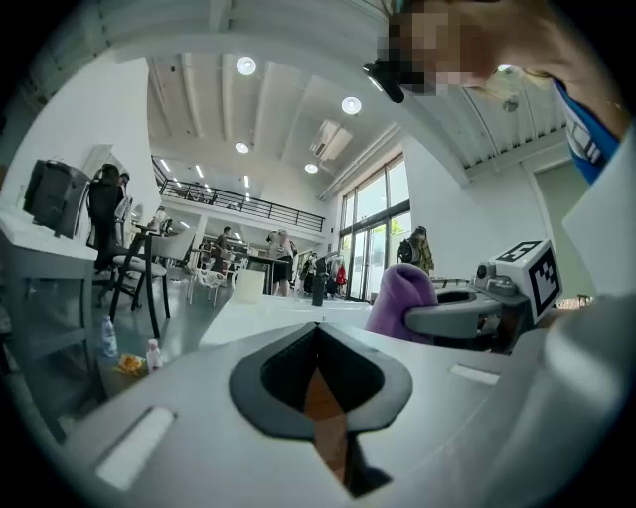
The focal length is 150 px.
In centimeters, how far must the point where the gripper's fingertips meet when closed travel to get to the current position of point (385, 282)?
8.4

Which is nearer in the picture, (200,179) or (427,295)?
(427,295)

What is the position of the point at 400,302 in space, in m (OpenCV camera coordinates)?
(0.086, 0.054, 0.139)

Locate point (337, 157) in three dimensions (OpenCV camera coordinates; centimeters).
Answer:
(81.2, -380.8, 554.6)

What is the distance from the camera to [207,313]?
1444mm

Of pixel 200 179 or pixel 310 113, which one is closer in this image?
pixel 310 113

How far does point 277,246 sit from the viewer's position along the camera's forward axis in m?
2.720

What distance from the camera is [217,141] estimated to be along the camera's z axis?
5133 millimetres

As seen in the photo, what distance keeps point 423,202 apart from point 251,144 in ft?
23.485

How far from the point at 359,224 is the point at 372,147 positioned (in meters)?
2.743

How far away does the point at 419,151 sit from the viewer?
9.651ft

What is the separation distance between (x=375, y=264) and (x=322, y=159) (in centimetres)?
460.5

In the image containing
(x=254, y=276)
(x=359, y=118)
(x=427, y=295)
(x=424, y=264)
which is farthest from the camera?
(x=359, y=118)

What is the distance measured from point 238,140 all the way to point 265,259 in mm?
6874

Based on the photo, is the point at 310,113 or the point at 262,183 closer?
the point at 310,113

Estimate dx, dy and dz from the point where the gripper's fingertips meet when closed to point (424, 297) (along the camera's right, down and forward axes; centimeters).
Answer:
(10.6, -0.3, 2.6)

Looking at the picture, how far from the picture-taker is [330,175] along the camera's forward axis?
697.9cm

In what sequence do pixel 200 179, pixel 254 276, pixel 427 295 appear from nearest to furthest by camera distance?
pixel 427 295 < pixel 254 276 < pixel 200 179

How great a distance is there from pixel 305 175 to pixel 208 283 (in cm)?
668.7

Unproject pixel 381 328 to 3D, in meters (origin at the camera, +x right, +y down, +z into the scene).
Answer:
(0.066, 0.082, 0.139)

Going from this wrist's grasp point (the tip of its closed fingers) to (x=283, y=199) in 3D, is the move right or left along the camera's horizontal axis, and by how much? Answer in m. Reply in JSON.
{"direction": "left", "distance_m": 1.561}

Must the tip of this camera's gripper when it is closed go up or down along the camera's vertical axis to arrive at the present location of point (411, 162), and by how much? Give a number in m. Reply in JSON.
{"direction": "up", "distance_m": 2.326}

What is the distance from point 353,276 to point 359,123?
17.269 ft

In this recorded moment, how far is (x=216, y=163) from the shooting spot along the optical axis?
533.4 cm

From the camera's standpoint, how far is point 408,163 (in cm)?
327.1

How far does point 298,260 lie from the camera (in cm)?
702.5

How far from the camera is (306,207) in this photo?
697.4 centimetres
